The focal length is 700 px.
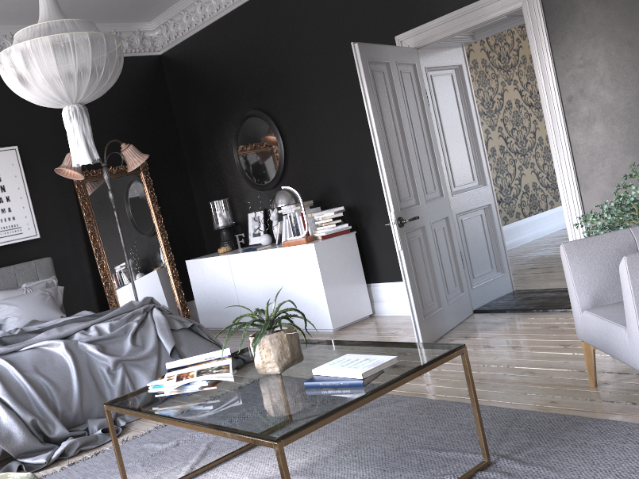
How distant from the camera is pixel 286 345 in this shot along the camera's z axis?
3.31m

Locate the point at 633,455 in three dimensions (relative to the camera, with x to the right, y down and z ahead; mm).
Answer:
(1300, 898, 2971)

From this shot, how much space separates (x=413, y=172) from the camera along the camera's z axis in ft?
18.6

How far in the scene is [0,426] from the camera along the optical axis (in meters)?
4.66

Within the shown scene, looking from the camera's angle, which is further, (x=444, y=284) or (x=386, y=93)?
(x=444, y=284)

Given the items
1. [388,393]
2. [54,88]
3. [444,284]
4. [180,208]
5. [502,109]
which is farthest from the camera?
[502,109]

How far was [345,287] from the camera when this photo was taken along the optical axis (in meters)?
6.83

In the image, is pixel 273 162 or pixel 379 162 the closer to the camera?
pixel 379 162

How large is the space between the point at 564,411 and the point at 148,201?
245 inches

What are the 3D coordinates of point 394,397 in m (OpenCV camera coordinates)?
(0.46, 0.98, 4.39)

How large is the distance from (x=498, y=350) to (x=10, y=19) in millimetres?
6154

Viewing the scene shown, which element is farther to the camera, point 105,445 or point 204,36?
point 204,36

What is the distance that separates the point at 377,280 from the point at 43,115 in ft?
14.1

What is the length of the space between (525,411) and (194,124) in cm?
626

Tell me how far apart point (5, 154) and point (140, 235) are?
1.79m

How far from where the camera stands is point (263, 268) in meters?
7.29

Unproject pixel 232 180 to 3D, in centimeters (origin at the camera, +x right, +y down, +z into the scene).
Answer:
(-105, -72, 848)

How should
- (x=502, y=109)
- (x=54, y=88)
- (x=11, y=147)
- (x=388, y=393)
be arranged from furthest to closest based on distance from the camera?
(x=502, y=109)
(x=11, y=147)
(x=388, y=393)
(x=54, y=88)

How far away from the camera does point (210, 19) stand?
26.5 feet

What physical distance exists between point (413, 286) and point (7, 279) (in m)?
4.52

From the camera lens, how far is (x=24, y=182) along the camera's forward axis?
773 cm

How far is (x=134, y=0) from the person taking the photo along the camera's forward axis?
788 cm

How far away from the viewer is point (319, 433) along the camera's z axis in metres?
4.04
